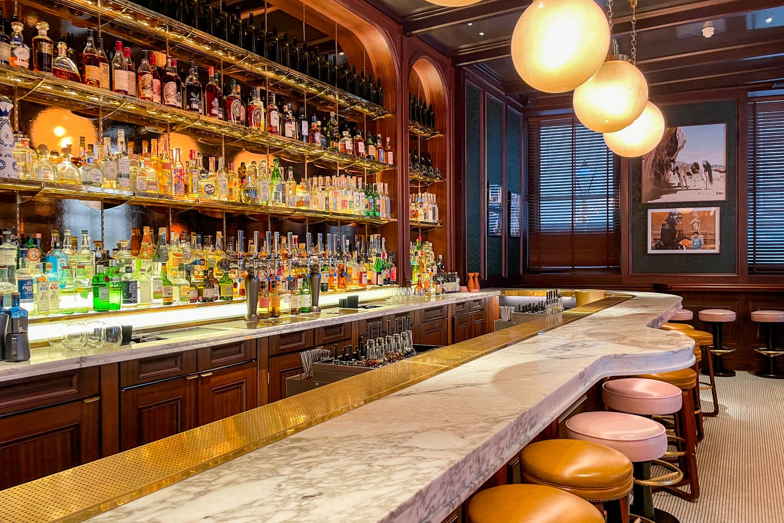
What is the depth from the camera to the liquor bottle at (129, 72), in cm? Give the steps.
Edges: (128, 47), (132, 96)
Real span across the view: about 27.3 cm
Apparent span = sqrt((132 - 128)^2 + (96 - 47)^2) = 49 px
Focal length: about 540 px
Distance from the camera = focal length * real span / apparent span = 540 * 27.3 / 49 = 300.9 cm
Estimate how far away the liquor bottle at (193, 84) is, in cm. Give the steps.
Edges: (193, 61), (194, 112)
Real span across the view: about 31.9 cm
Apparent span = sqrt((194 - 193)^2 + (112 - 61)^2) = 51 px
Distance from the camera = focal length * real span / apparent span = 540 * 31.9 / 51 = 337.8 cm
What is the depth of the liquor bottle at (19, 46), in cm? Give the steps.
Edges: (21, 22), (19, 67)
Real span across the view: about 21.0 cm
Apparent span = sqrt((21 - 19)^2 + (67 - 22)^2) = 45 px
Distance from the camera = focal length * real span / apparent span = 540 * 21.0 / 45 = 252.0 cm
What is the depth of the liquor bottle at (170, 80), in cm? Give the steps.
Edges: (170, 58), (172, 106)
Real span across the view: about 29.1 cm
Apparent span = sqrt((172 - 170)^2 + (106 - 58)^2) = 48 px
Distance from the camera = focal length * real span / apparent span = 540 * 29.1 / 48 = 327.4 cm
